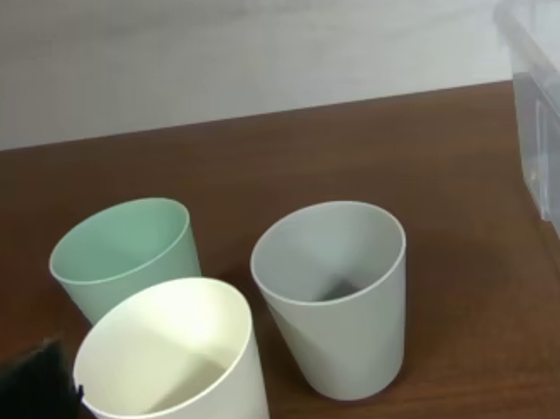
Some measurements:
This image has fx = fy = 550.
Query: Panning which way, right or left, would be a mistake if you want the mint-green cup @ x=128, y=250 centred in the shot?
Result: right
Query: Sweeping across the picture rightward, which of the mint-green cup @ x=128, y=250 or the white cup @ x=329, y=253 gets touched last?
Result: the white cup
